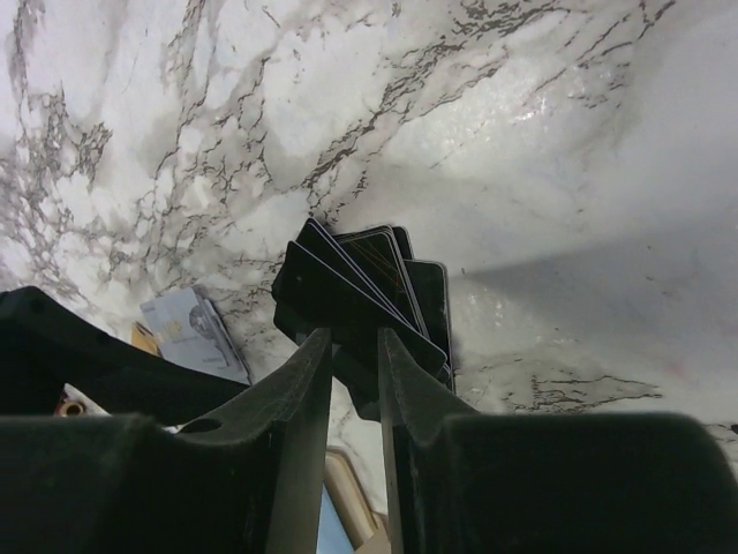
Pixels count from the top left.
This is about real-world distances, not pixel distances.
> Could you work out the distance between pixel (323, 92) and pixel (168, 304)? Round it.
0.19 meters
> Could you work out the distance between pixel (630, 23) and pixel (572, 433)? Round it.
0.11 meters
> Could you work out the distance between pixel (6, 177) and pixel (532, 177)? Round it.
0.49 meters
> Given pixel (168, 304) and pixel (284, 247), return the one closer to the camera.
pixel (284, 247)
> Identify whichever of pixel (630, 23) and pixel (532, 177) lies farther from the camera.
pixel (532, 177)
